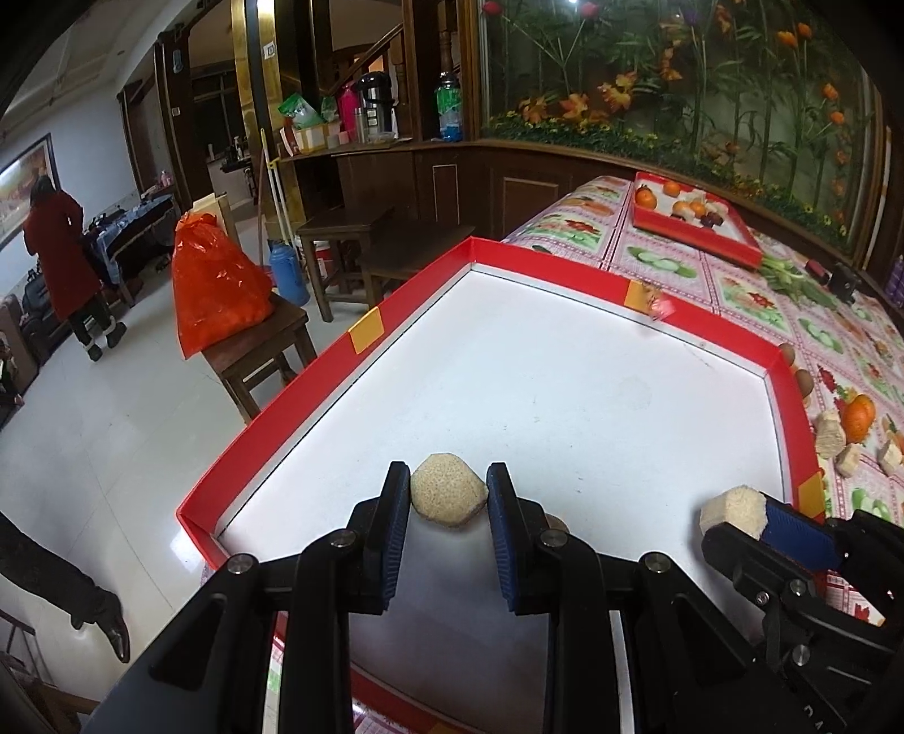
Operator: width of the beige peeled chunk seen at 447,493? Give it in millimeters. A rough figure will do. Number only.
Robot: 26
Operator: Estimate the camera's range to the red tray. Give it in millimeters. A rough figure will do. Number only.
Robot: 361
